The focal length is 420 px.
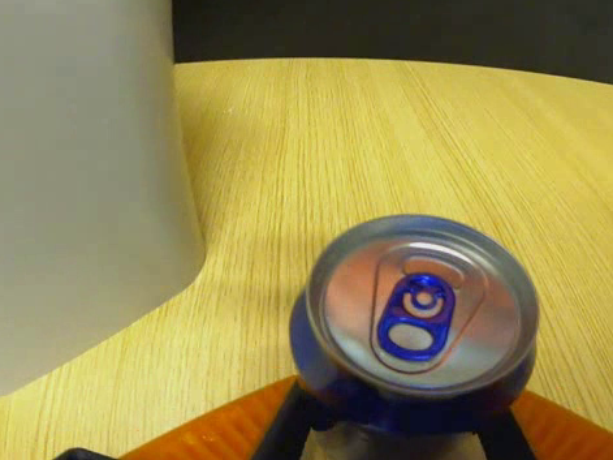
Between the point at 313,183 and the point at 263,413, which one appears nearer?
the point at 263,413

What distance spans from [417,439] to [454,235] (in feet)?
0.207

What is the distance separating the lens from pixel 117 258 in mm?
208

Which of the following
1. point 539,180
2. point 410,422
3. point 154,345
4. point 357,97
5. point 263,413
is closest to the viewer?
point 410,422

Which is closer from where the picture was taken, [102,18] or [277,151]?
[102,18]

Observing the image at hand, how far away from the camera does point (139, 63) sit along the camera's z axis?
6.17 inches

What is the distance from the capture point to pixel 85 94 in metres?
0.145

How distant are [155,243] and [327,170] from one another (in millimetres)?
165

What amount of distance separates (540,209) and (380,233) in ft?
0.808

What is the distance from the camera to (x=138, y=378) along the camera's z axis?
21.2 cm

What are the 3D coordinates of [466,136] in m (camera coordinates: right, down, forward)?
(0.150, -0.103, 0.366)

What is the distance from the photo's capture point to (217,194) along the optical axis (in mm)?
320

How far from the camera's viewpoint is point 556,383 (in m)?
0.189

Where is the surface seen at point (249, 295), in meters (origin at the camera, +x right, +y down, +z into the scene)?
(-0.036, 0.045, 0.252)

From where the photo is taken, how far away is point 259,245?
0.281m

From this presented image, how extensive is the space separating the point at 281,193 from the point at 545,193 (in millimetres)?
218

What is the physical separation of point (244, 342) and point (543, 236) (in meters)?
0.224

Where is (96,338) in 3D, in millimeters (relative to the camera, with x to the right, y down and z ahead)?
(-131, 73, 225)

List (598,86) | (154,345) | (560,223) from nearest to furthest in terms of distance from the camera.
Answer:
(154,345) < (560,223) < (598,86)

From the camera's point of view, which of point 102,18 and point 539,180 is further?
point 539,180

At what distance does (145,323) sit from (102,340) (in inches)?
1.26

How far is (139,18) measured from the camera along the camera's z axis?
14.3 centimetres

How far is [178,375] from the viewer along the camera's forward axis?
213 mm
